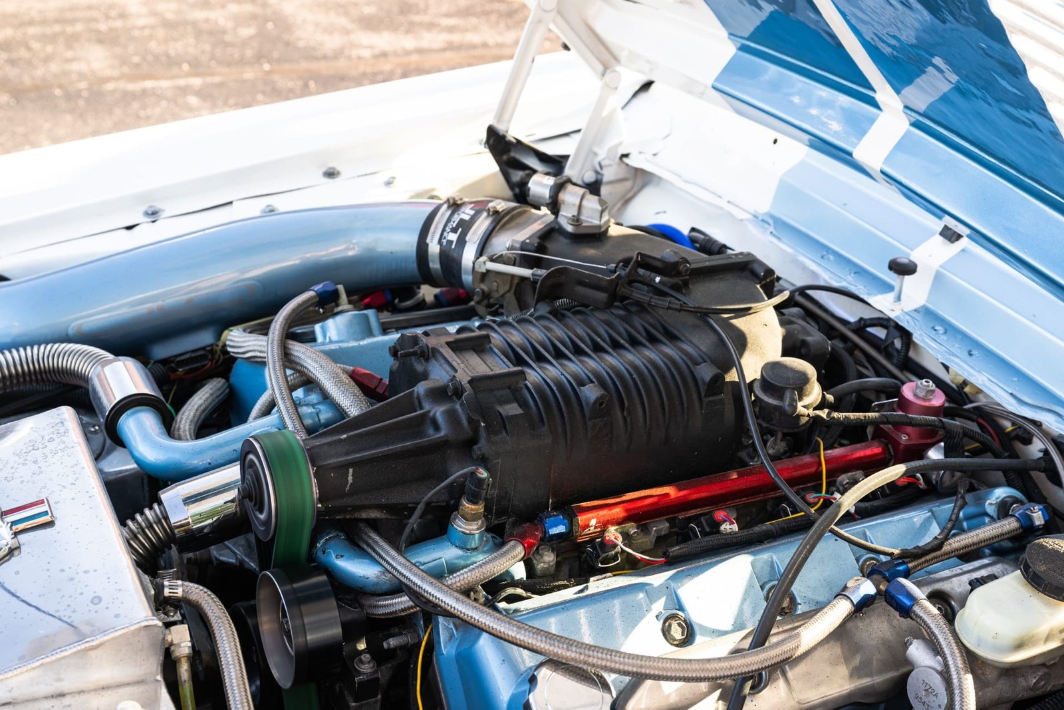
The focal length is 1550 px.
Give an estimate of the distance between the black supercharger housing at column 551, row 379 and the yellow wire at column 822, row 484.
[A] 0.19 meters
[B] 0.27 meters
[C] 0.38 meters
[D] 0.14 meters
B
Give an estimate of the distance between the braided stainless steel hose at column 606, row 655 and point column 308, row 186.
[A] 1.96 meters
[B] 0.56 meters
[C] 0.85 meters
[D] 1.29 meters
C
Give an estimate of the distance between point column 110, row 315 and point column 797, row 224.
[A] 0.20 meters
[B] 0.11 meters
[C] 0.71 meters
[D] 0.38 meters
C
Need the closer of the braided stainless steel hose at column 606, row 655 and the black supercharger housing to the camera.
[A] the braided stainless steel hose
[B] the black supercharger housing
A
